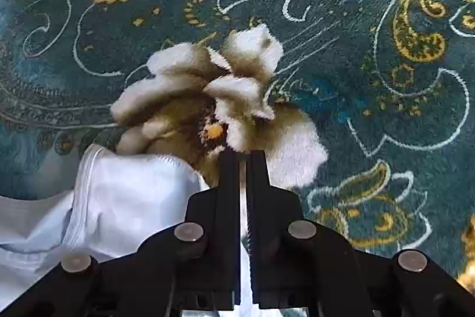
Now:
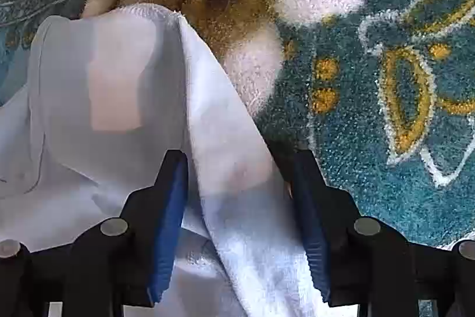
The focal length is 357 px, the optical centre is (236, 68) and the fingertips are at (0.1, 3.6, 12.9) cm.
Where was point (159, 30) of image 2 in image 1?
[189, 180]
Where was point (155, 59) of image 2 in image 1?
[181, 199]
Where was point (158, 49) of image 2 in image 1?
[183, 192]
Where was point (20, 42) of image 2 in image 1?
[53, 146]
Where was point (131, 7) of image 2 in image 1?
[168, 159]
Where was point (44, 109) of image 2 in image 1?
[90, 213]
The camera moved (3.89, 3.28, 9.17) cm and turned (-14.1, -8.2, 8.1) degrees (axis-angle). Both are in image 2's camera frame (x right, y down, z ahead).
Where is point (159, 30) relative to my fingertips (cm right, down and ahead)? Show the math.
In image 1: (189, 180)
Lens distortion: small
Corrected for the turn = (189, 180) rotated by (14.1, 8.2, -8.1) degrees = (251, 90)
Parallax in x = 251 - 159 = 92 px
Pixels from centre = 251 - 236 = 15 px
Depth = (focal length * move right - pixels from centre * move ahead) / parallax = (357 * 3.89 - 15 * 9.17) / 92 = (1388.73 - 137.55) / 92 = 1251.18 / 92 = 13.6 cm
Right of the camera = (x - centre x) * depth / focal length = (159 - 236) * 13.6 / 357 = -2.9 cm
Down from the camera = (y - centre y) * depth / focal length = (30 - 68) * 13.6 / 357 = -1.4 cm
Offset = (right, down, depth) - fingertips = (-2.9, -1.4, 13.6) - (0.1, 3.6, 12.9) = (-3.0, -5.0, 0.7) cm
If I closed now, would that point be between the fingertips? no
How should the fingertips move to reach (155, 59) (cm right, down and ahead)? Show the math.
In image 1: (181, 199)
Lens distortion: small
Corrected for the turn = (181, 199) rotated by (14.1, 8.2, -8.1) degrees = (246, 108)
Parallax in x = 246 - 155 = 91 px
Pixels from centre = 246 - 236 = 10 px
Depth = (focal length * move right - pixels from centre * move ahead) / parallax = (357 * 3.89 - 10 * 9.17) / 91 = (1388.73 - 91.7) / 91 = 1297.03 / 91 = 14.3 cm
Right of the camera = (x - centre x) * depth / focal length = (155 - 236) * 14.3 / 357 = -3.2 cm
Down from the camera = (y - centre y) * depth / focal length = (59 - 68) * 14.3 / 357 = -0.4 cm
Offset = (right, down, depth) - fingertips = (-3.2, -0.4, 14.3) - (0.1, 3.6, 12.9) = (-3.3, -4.0, 1.4) cm
If I closed now, would that point be between the fingertips? no
